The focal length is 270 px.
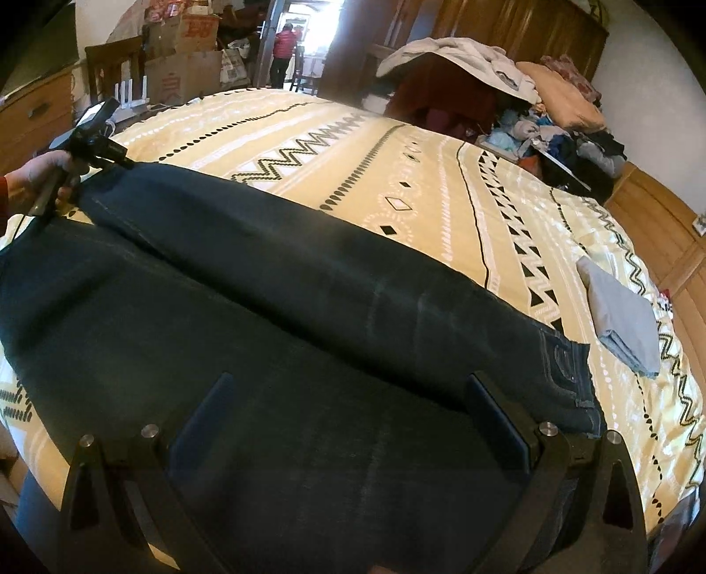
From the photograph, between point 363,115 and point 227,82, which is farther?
point 227,82

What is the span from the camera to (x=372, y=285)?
20.1 centimetres

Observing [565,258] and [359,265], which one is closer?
[359,265]

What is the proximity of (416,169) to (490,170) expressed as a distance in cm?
52.2

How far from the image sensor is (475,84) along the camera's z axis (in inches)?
38.97

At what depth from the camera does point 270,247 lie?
0.663ft

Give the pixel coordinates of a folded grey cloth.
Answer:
(622, 313)

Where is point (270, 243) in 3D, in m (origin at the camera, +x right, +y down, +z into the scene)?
(-0.064, -0.040, 0.204)

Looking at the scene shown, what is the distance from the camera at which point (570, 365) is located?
0.808ft

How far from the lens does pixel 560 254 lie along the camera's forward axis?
51.8 centimetres

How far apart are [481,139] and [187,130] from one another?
1.396m

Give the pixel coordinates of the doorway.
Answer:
(313, 55)

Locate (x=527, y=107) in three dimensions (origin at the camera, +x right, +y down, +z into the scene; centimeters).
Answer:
(97.4, -103.4, 101.2)

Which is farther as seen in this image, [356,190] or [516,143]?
[516,143]

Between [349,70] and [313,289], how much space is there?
189.4 cm

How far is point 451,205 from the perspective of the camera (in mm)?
454

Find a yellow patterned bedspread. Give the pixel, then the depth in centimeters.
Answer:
[397,146], 60.1 centimeters

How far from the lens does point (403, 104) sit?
1.137 metres

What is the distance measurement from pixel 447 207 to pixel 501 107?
1242mm

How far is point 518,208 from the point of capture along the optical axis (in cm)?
62.3
